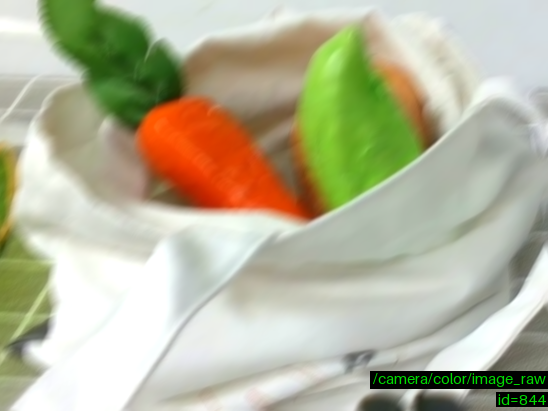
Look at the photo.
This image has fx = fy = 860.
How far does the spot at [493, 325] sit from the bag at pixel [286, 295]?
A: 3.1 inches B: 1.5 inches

A

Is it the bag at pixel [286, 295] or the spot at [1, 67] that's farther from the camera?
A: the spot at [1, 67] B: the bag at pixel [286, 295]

A

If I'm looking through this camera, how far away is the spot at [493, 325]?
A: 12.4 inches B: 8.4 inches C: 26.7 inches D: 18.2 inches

A

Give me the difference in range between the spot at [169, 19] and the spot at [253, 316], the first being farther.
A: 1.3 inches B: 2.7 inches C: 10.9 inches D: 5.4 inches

C

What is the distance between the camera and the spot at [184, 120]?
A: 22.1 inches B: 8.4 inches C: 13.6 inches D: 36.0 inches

C

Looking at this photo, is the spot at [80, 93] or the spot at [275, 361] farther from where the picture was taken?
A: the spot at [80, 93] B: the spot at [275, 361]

A

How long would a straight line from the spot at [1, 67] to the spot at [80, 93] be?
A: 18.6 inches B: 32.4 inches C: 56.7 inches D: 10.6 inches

D

